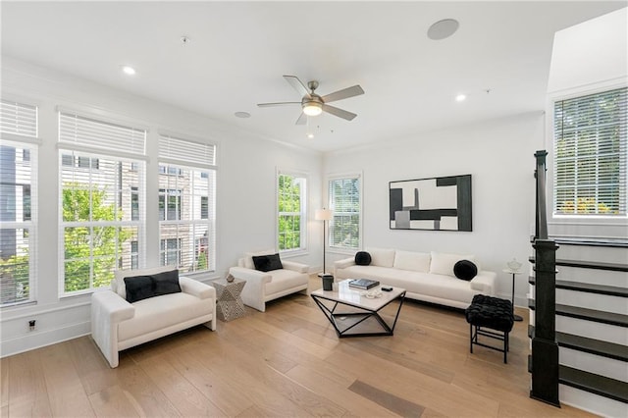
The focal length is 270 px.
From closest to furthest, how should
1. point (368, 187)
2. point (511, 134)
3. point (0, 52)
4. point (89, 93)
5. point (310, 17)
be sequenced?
1. point (310, 17)
2. point (0, 52)
3. point (89, 93)
4. point (511, 134)
5. point (368, 187)

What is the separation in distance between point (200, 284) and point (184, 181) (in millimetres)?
1678

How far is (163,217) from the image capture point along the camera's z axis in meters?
3.92

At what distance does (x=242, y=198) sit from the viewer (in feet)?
16.2

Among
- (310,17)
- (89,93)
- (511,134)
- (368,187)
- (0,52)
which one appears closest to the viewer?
(310,17)

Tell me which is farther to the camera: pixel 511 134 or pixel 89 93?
pixel 511 134

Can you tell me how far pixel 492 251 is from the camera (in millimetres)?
4379

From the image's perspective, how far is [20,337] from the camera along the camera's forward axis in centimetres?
275

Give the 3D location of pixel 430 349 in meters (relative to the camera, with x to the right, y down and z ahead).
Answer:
(1.24, 1.50, 2.83)

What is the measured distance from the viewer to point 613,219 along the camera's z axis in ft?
11.2

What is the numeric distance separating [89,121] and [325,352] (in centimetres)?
390

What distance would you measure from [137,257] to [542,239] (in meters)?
4.54

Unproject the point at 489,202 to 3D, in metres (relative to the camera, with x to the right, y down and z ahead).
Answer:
(2.90, -0.11, 4.41)

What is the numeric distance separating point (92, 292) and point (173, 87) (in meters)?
2.70

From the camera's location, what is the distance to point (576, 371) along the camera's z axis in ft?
6.95

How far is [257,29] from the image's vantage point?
7.36 feet

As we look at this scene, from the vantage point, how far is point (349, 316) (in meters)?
3.68

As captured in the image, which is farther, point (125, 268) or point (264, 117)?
point (264, 117)

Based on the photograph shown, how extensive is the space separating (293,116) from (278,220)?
2.27 metres

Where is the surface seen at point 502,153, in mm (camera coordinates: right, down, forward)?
(3046, -894, 4285)

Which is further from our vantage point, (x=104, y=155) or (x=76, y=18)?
(x=104, y=155)

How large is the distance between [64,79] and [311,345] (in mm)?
4084

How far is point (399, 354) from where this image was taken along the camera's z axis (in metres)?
2.73
